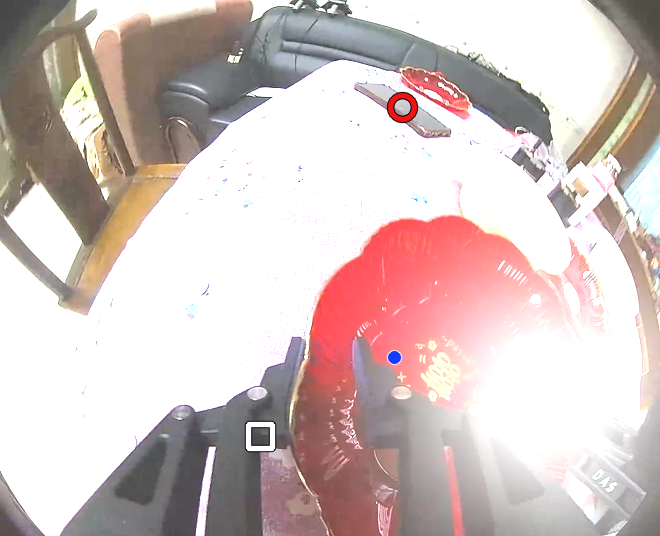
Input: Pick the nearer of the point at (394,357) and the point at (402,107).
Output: The point at (394,357).
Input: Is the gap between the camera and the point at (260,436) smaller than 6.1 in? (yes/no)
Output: Yes.
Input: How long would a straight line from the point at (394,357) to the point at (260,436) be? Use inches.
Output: About 4 in.
